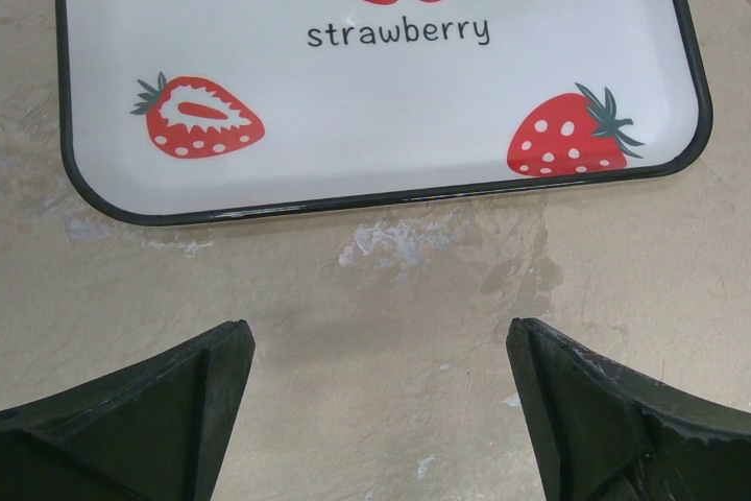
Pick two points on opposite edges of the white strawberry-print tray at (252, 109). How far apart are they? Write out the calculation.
Real span ≈ 35.3 cm
Edges: (62, 112), (710, 112)
Span in pixels = 710 - 62 = 648 px
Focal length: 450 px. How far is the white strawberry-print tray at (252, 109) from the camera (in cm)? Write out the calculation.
Distance from the camera = focal length · real span / span in pixels = 450 · 35.3 / 648 = 24.5 cm
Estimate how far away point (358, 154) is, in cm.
24.6
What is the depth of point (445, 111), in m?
0.26
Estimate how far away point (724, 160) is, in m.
0.28
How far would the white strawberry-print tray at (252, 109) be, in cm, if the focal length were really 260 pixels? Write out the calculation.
Distance from the camera = focal length · real span / span in pixels = 260 · 35.3 / 648 = 14.2 cm
